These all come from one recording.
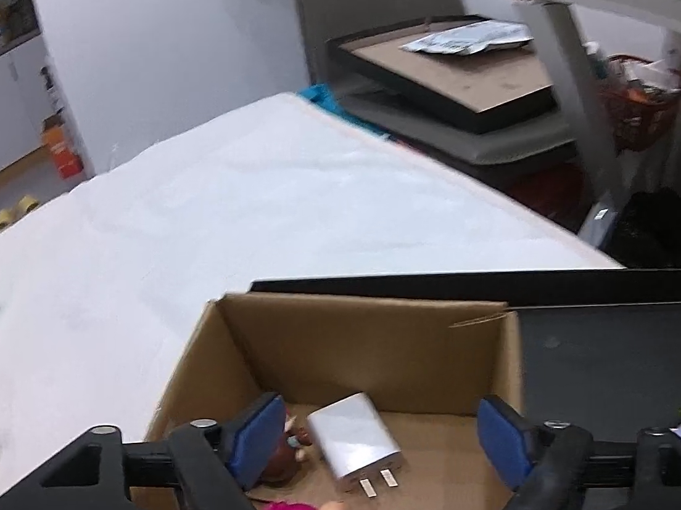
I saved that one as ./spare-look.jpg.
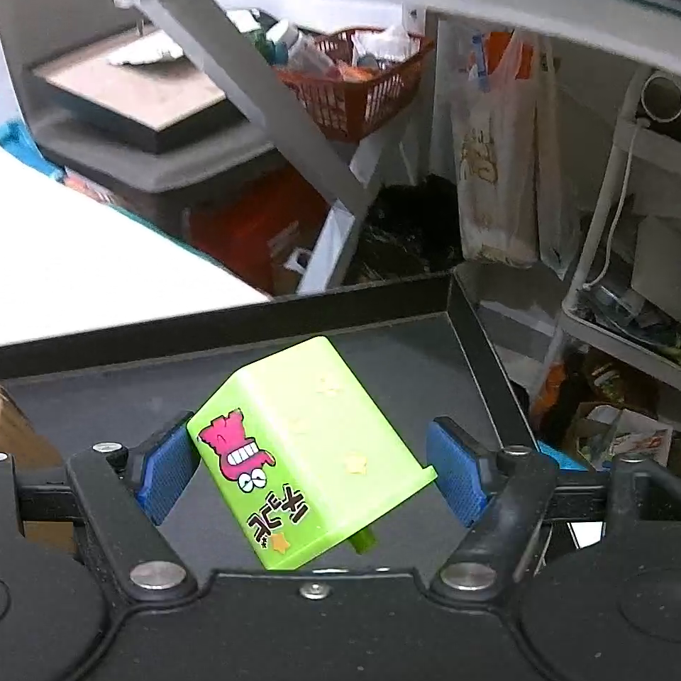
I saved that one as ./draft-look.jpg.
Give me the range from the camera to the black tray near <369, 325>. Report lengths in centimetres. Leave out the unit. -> 31.3
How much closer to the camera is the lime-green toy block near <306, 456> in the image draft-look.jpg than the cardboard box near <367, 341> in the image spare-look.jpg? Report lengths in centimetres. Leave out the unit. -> 11.9
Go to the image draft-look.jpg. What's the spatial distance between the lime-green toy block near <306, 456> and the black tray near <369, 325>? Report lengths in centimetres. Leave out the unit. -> 21.4
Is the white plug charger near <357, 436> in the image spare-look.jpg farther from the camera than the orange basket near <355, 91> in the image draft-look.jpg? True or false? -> False.
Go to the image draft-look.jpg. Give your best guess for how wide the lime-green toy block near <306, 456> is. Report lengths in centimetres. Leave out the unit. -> 3.9
